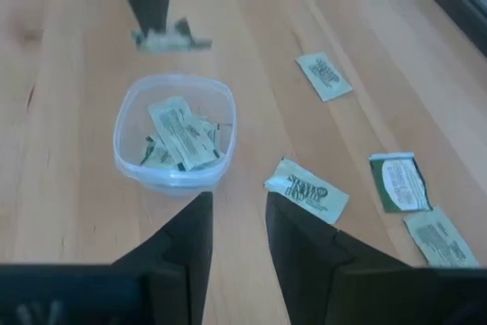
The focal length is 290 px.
How far does the green-and-white sachet near (293, 181) sit from the gripper fingertips, in centimetres? Roughly is fine. Number only.
=> 14
